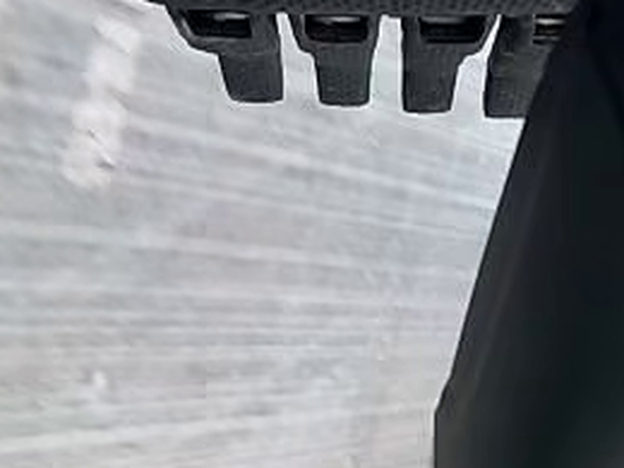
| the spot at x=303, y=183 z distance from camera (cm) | 84 |
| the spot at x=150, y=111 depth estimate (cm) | 70 |
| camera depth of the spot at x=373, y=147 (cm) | 90 |
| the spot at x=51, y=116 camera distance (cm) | 65 |
